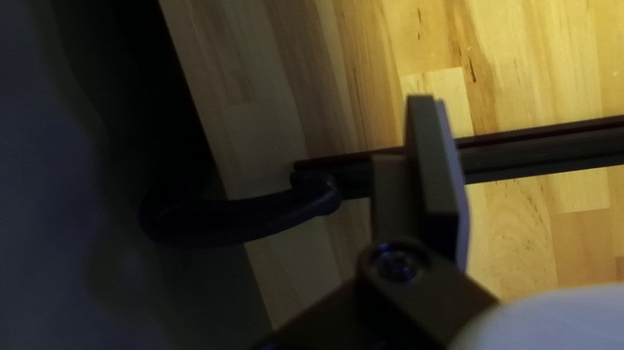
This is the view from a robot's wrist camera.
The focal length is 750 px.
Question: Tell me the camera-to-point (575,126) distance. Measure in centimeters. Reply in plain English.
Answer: Point (575,126) appears at a camera distance of 41 cm.

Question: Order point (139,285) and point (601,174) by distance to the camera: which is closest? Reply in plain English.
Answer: In this photo, of point (139,285) and point (601,174), the one closer to the camera is point (601,174).

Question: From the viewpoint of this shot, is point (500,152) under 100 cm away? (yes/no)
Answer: yes

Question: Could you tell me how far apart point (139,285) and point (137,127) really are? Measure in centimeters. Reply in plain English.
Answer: Point (139,285) and point (137,127) are 11 cm apart.

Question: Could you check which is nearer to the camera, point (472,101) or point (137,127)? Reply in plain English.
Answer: Of the two, point (472,101) and point (137,127), the one nearest the camera is point (472,101).

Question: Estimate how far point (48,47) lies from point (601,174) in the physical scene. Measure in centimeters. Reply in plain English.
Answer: The distance from point (601,174) to point (48,47) is 34 cm.

